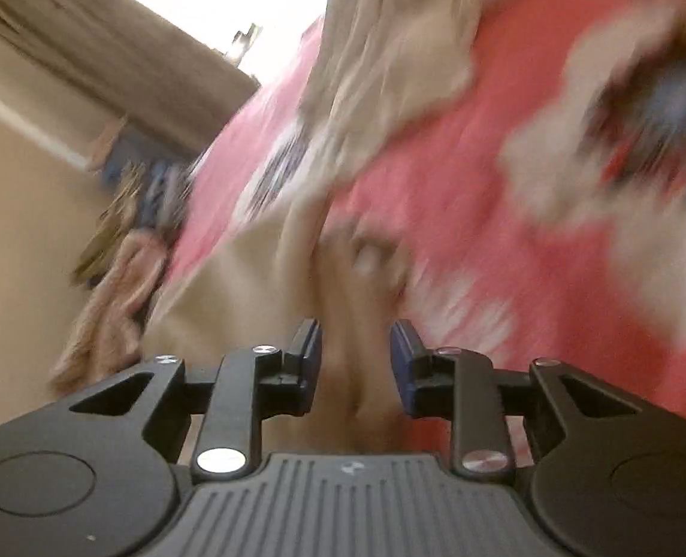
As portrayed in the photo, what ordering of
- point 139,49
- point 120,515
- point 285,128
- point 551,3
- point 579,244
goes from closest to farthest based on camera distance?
point 120,515, point 579,244, point 551,3, point 285,128, point 139,49

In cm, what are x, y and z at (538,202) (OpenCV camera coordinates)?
(10.8, -4.1, 23.0)

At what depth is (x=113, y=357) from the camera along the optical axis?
61.5cm

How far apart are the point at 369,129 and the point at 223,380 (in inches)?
13.57

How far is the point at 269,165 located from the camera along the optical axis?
63.0cm

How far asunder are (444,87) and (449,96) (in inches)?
0.49

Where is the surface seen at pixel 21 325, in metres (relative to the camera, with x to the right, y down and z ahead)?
(-1.177, 0.196, 1.334)

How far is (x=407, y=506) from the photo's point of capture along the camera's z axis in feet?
0.172

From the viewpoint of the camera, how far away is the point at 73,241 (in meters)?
1.707

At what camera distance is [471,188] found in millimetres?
278

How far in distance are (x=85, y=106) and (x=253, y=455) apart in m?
2.288

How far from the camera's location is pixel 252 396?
7.9cm

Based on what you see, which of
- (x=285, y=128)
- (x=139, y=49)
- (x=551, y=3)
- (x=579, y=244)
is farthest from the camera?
(x=139, y=49)

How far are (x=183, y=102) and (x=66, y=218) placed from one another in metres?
0.753

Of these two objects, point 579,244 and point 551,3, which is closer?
point 579,244

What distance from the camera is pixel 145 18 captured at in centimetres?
157.3

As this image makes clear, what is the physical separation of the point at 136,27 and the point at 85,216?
35.13 inches

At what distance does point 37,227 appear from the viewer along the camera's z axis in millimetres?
1594

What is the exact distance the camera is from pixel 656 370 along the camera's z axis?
0.143 meters

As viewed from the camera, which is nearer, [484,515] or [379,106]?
[484,515]

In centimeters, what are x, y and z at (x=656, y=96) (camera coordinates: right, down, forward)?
(17.5, -9.8, 18.9)

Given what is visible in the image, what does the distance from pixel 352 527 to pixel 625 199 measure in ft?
0.672

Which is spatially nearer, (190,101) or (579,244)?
(579,244)
